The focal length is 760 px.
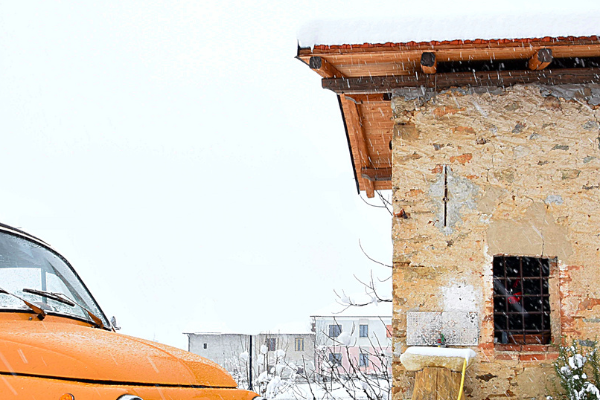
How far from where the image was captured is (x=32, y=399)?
275 centimetres

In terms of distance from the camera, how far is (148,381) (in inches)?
117

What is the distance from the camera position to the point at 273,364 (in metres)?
23.8

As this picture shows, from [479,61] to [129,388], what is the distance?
7.01 metres

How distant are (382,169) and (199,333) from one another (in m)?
28.6

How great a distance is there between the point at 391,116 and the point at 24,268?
650 cm

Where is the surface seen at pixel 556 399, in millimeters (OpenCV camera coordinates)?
(2747, 2142, 8084)

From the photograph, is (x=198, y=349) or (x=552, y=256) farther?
(x=198, y=349)

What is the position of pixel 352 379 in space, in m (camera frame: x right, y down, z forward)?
(0.93, 3.20, 13.42)

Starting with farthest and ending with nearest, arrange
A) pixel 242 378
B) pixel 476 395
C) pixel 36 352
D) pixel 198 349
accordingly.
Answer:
pixel 198 349 → pixel 242 378 → pixel 476 395 → pixel 36 352

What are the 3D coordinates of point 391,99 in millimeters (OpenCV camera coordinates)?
(1112, -1228, 9338)

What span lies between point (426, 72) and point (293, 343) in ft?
108

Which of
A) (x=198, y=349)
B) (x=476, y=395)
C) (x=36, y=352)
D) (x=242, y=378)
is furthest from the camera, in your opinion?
(x=198, y=349)

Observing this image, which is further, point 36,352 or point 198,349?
point 198,349

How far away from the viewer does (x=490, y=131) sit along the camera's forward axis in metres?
8.81

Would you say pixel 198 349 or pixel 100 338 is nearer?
pixel 100 338

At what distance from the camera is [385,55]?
8326mm

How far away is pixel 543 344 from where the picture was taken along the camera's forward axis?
8.45 m

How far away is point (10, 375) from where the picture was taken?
2828 mm

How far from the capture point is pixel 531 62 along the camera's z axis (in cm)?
848

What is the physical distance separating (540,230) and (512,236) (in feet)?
1.05

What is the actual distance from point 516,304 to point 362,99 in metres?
3.19

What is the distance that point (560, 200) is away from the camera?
8.60 metres
